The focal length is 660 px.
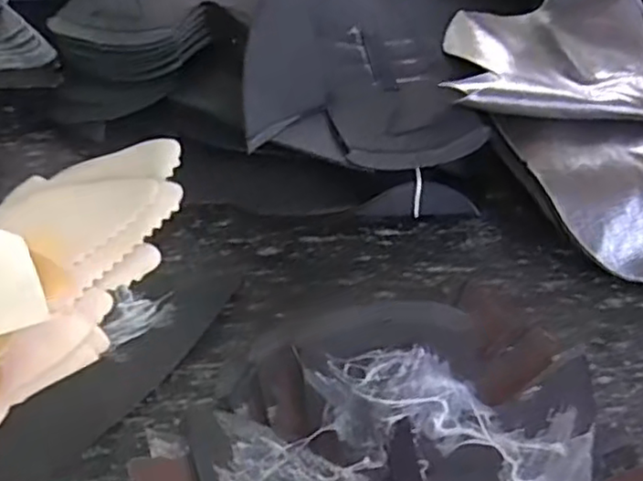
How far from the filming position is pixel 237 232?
38.1 cm

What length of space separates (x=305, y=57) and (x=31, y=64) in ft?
0.554

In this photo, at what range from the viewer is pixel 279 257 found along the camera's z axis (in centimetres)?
37.5

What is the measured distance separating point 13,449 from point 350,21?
0.295 metres

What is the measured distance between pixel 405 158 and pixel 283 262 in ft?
0.298

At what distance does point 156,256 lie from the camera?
364 mm

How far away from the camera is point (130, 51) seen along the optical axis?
377 millimetres

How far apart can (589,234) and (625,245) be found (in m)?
0.024

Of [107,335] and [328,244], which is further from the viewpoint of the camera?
[328,244]

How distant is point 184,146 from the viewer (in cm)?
38.4

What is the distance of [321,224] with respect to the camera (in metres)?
0.387

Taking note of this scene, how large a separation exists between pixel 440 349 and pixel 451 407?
2.8cm

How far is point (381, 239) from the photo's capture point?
388 mm

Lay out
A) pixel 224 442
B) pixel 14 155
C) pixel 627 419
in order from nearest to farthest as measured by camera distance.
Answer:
pixel 224 442 → pixel 627 419 → pixel 14 155

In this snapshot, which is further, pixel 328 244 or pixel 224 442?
pixel 328 244

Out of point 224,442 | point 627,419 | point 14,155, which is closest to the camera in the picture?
point 224,442

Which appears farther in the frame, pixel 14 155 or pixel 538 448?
pixel 14 155

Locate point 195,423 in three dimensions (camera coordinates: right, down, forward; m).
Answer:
(-0.059, 0.085, 0.310)

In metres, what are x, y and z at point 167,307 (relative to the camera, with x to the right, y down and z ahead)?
(-0.081, 0.035, 0.347)

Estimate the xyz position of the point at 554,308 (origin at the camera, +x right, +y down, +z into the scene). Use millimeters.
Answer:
(132, 39, 369)

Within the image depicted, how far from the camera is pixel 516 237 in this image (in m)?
0.403

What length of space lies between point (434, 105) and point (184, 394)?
0.702 ft

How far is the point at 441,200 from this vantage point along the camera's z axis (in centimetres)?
37.2
